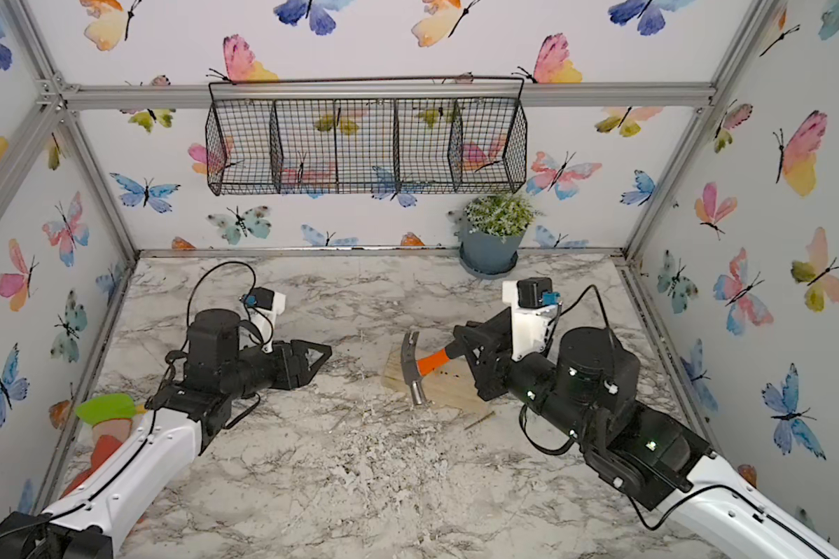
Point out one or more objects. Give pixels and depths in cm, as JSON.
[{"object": "blue pot green plant", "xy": [490, 228], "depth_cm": 109.9}]
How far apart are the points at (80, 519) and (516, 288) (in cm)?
47.9
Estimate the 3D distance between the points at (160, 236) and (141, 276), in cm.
11.1
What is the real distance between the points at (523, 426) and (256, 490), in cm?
48.0
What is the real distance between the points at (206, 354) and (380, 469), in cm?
41.3
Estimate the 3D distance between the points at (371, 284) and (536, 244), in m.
0.42
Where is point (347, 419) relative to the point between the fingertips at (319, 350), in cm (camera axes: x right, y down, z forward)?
4.2, 14.0, 14.1
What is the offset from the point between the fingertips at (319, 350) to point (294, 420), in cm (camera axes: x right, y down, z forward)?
-5.6, 14.1, 14.0
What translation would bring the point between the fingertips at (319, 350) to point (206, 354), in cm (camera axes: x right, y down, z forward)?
-12.6, -1.2, -18.2
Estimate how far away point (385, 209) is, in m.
1.20
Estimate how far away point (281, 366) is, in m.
0.73
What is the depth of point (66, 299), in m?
1.04
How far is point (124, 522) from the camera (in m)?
0.47
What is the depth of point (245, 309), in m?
0.73
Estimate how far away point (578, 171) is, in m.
1.12
